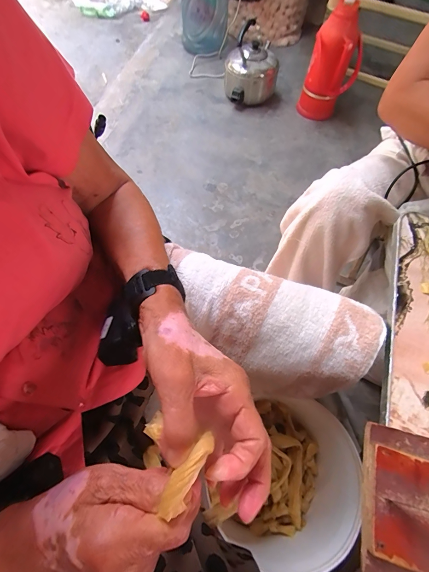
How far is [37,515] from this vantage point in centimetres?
18.3

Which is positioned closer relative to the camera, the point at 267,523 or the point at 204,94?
the point at 267,523

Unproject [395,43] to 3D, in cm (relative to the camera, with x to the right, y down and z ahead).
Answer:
(107.4, -144.4, 172.5)

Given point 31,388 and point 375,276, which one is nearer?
point 31,388

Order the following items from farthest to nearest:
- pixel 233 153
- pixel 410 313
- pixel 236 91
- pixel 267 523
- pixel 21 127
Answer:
pixel 236 91, pixel 233 153, pixel 267 523, pixel 410 313, pixel 21 127

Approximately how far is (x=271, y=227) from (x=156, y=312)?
890 millimetres

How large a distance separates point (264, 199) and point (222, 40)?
4.406ft

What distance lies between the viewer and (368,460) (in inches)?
10.61

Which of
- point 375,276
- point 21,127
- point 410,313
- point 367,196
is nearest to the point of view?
point 21,127

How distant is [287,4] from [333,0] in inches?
26.40

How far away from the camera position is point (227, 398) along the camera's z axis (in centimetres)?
19.7

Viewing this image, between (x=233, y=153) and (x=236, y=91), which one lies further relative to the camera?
(x=236, y=91)

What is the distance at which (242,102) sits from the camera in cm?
146.9

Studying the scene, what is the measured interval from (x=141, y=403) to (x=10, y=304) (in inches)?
7.65

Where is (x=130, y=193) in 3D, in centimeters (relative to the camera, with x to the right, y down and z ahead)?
(-10.1, -11.1, 35.0)

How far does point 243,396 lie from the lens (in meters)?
0.20

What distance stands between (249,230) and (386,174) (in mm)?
547

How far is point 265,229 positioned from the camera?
1054 millimetres

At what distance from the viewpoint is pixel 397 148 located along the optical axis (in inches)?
25.23

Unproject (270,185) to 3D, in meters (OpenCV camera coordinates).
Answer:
(0.231, -0.416, 1.199)

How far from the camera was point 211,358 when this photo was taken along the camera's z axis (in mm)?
205

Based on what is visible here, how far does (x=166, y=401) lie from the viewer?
0.18m

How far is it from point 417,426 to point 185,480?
0.26 meters
